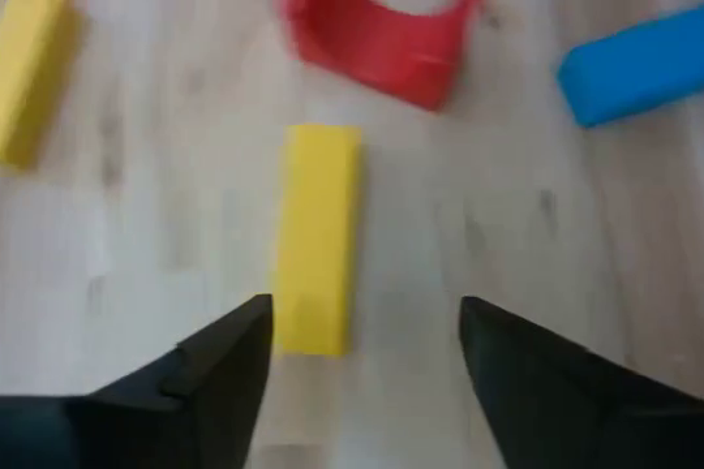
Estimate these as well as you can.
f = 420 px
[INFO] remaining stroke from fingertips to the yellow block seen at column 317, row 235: 0.037 m
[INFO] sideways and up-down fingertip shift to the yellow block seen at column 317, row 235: left 0.014 m, up 0.008 m
